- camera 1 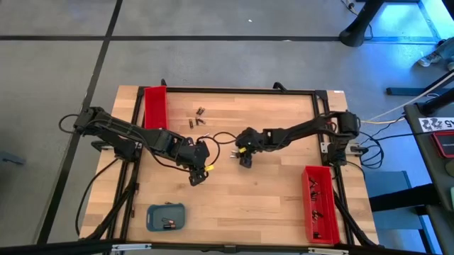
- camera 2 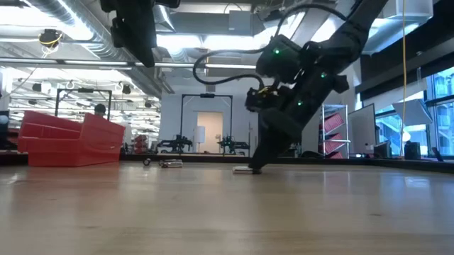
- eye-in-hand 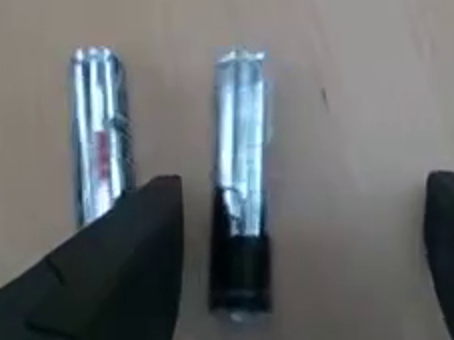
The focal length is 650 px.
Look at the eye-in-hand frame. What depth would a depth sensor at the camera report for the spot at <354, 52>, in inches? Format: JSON {"estimate_in": 4.4}
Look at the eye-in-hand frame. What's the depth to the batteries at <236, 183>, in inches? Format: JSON {"estimate_in": 4.1}
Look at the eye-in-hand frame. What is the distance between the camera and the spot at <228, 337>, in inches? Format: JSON {"estimate_in": 4.2}
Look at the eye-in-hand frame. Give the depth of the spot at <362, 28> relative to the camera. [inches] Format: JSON {"estimate_in": 4.4}
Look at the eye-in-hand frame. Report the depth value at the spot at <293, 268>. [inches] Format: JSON {"estimate_in": 4.2}
